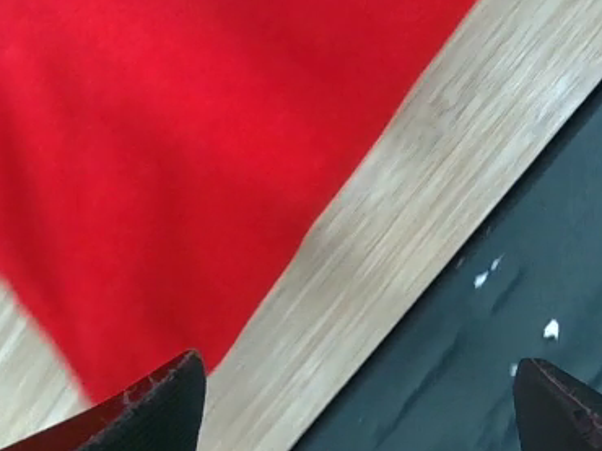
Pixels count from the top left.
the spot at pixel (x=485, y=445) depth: 19.9cm
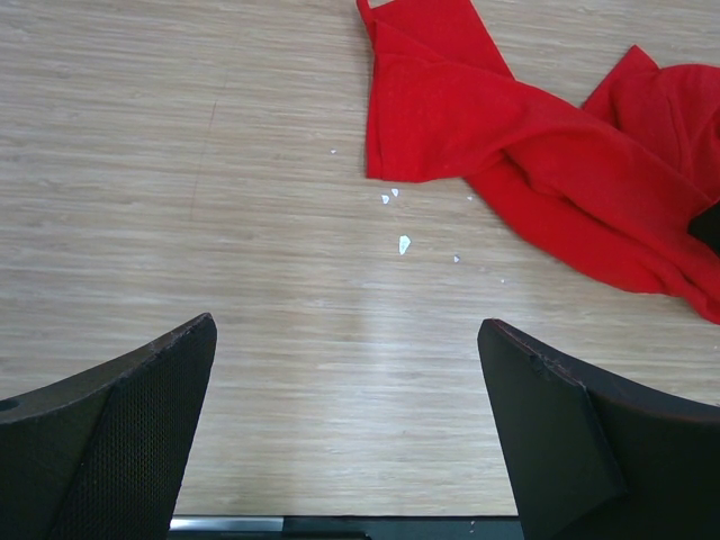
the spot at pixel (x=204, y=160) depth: 36.2cm
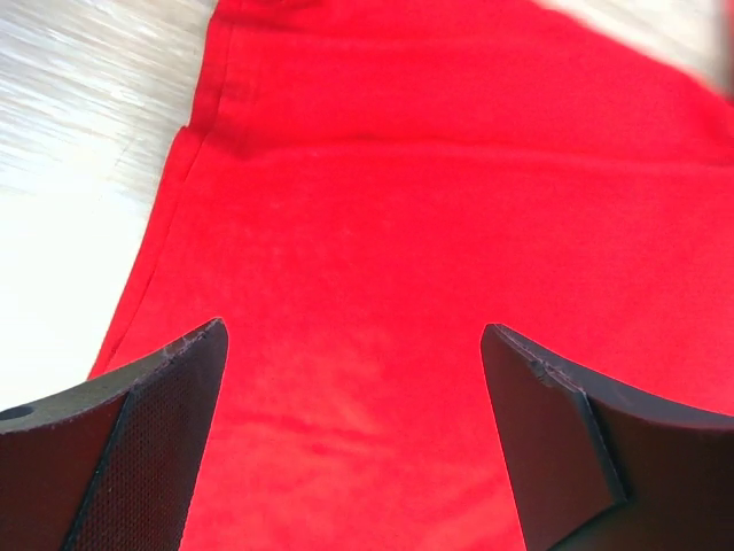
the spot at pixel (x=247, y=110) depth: 27.6cm
